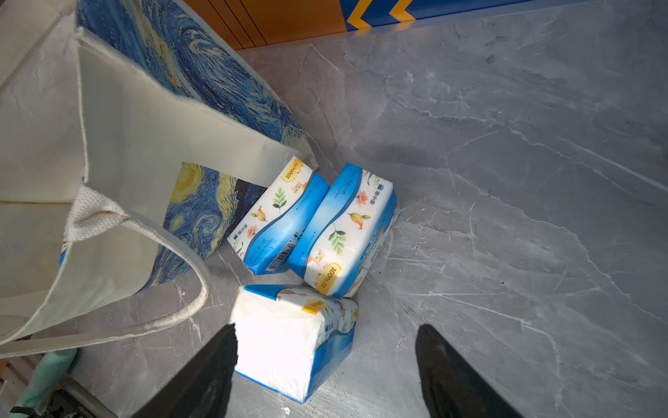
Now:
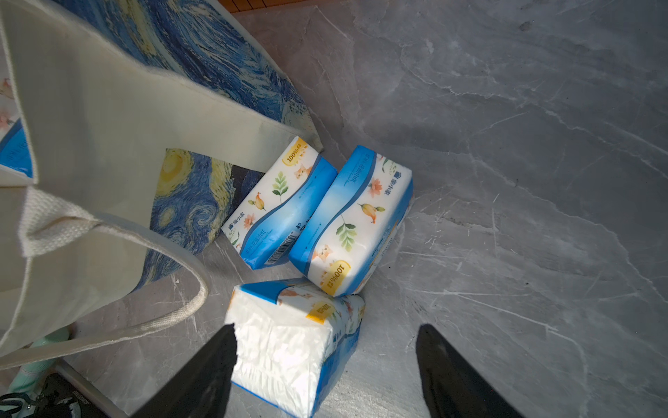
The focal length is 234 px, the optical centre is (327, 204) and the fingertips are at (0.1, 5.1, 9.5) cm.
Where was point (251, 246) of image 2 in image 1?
[253, 253]
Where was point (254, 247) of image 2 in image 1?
[256, 254]
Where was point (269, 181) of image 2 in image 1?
[269, 196]
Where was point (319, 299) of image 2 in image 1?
[314, 297]
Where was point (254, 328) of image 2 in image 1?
[256, 321]
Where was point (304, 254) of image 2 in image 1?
[301, 259]
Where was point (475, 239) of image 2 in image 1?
[455, 244]
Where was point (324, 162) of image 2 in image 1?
[317, 178]
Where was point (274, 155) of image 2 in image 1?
[274, 172]
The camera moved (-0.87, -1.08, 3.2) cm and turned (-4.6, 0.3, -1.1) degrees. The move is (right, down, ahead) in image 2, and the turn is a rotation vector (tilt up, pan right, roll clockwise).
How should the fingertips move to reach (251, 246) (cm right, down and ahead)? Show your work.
Same point in image 1: (253, 253)
Lens distortion: small
With the camera's turn undone = (253, 253) rotated by (4.6, -0.3, 1.1) degrees = (252, 232)
Parallax in y = 232 - 246 = -14 px
Pixels from centre = 232 - 204 = 28 px
Depth = (focal length * move down - pixels from centre * move ahead) / parallax = (234 * (-1.08) - 28 * 3.2) / (-14) = (-252.72 - 89.6) / (-14) = -342.32 / (-14) = 24.5 cm
Right of the camera ~ -7.9 cm
Down from the camera ~ 4.0 cm
Offset = (right, down, depth) - fingertips = (-7.9, 4.0, 24.5) - (0.1, 5.1, 9.5) = (-8.0, -1.1, 15.0) cm
Between the fingers? no
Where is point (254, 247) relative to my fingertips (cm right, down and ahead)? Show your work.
Same point in image 1: (256, 254)
Lens distortion: small
With the camera's turn undone = (256, 254) rotated by (4.6, -0.3, 1.1) degrees = (255, 233)
Parallax in y = 233 - 247 = -14 px
Pixels from centre = 233 - 204 = 29 px
Depth = (focal length * move down - pixels from centre * move ahead) / parallax = (234 * (-1.08) - 29 * 3.2) / (-14) = (-252.72 - 92.8) / (-14) = -345.52 / (-14) = 24.7 cm
Right of the camera ~ -7.7 cm
Down from the camera ~ 4.2 cm
Offset = (right, down, depth) - fingertips = (-7.7, 4.2, 24.7) - (0.1, 5.1, 9.5) = (-7.8, -0.9, 15.2) cm
Between the fingers? no
